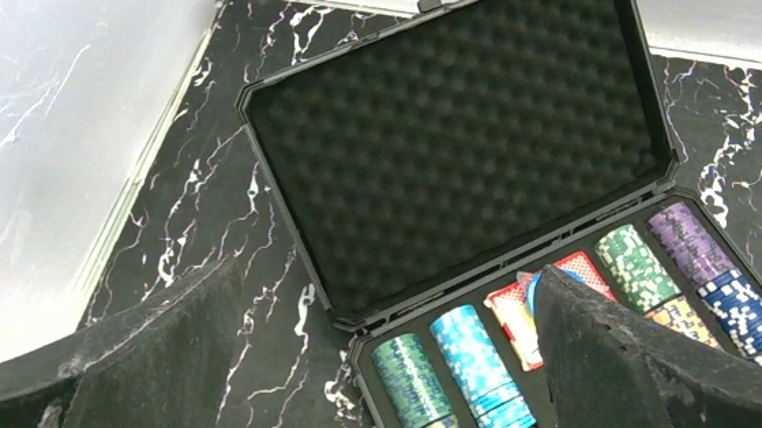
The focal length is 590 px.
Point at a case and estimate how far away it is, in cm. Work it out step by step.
Pixel: (461, 143)
Opposite edges: (340, 325), (674, 174)
Apparent size = √((674 - 340)² + (325 - 174)²) = 367 px
Real size ≈ 31.8 cm
Distance from the camera = focal length × real size / apparent size = 590 × 31.8 / 367 = 51.1 cm
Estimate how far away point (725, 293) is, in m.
0.458
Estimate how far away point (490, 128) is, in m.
0.493
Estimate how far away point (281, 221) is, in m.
0.581
